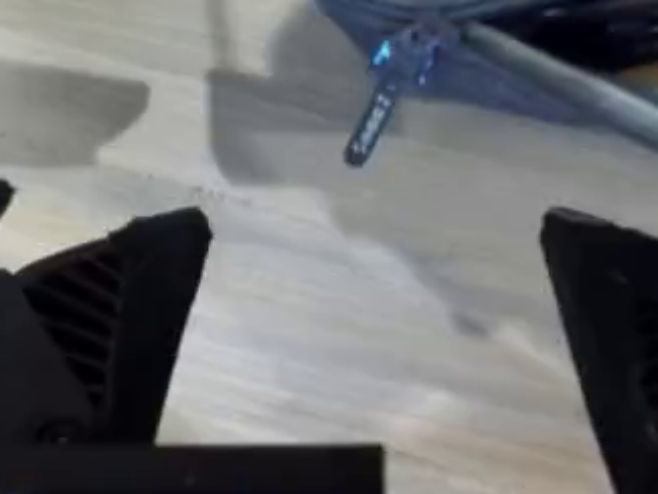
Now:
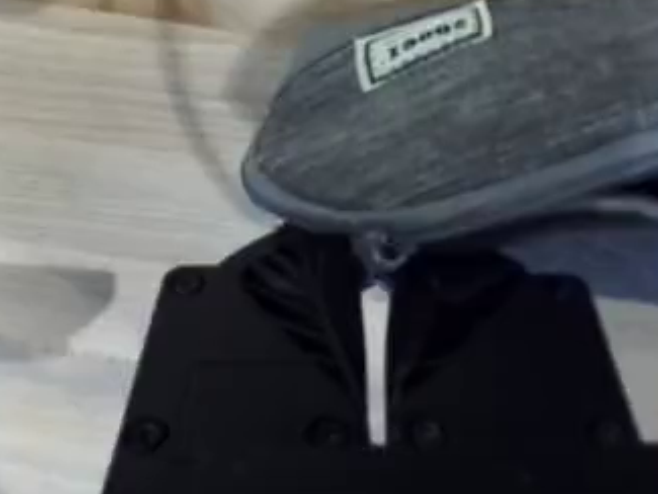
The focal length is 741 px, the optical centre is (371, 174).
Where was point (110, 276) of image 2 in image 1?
[144, 88]
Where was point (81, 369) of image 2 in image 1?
[105, 182]
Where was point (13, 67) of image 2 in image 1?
out of view
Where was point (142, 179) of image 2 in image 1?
out of view
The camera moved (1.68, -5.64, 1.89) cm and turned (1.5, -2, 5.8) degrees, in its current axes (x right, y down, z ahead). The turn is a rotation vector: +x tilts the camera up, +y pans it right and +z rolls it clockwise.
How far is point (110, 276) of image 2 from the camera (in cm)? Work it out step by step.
In image 1: (144, 88)
Lens distortion: small
With the camera's turn undone = (144, 88) rotated by (-1.5, 2, -5.8) degrees = (166, 130)
Parallax in y = 130 - 276 = -146 px
Pixels from centre = 130 - 174 = -44 px
Depth = (focal length · move down - pixels from centre · move ahead) / parallax = (741 · (-5.64) - (-44) · 1.89) / (-146) = (-4179.24 - (-83.16)) / (-146) = -4096.08 / (-146) = 28.1 cm
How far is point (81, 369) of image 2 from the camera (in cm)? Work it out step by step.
In image 1: (105, 182)
Lens distortion: small
With the camera's turn undone = (105, 182) rotated by (-1.5, 2, -5.8) degrees = (137, 226)
Parallax in y = 226 - 369 = -143 px
Pixels from centre = 226 - 174 = 52 px
Depth = (focal length · move down - pixels from centre · move ahead) / parallax = (741 · (-5.64) - 52 · 1.89) / (-143) = (-4179.24 - 98.28) / (-143) = -4277.52 / (-143) = 29.9 cm
